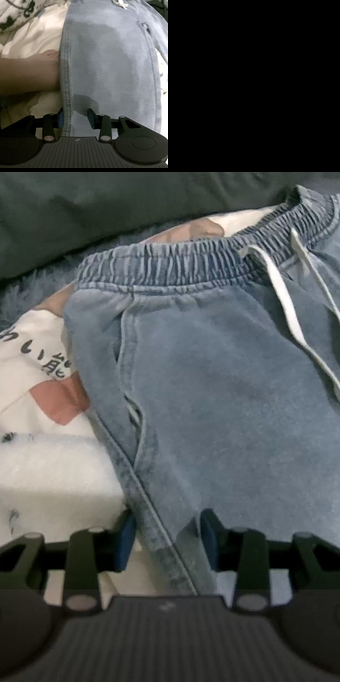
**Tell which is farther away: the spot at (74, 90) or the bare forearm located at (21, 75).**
spot at (74, 90)

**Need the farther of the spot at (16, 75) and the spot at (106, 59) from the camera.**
spot at (106, 59)

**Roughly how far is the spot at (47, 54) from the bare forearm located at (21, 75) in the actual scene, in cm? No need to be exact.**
8

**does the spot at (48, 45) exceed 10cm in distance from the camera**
Yep

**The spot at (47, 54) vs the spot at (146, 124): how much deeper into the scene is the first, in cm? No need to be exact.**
4

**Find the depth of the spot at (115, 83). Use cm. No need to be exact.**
18

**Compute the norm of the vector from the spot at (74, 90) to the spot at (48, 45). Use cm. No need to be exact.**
12

